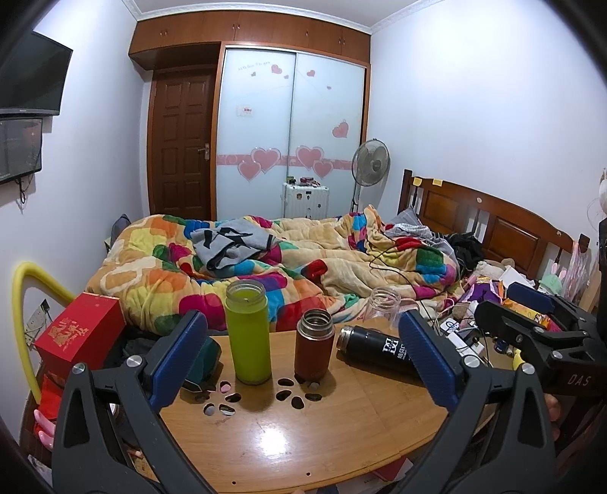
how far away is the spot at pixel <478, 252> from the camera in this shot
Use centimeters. Roughly 95 cm
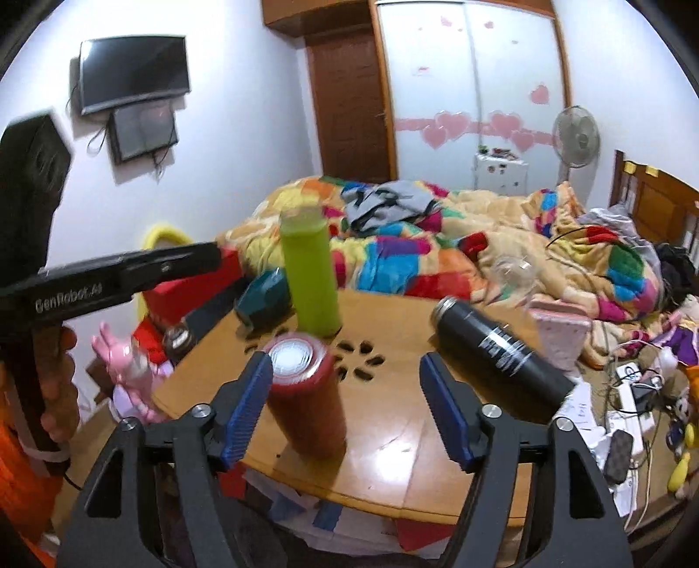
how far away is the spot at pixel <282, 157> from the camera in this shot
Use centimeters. Roughly 225 cm
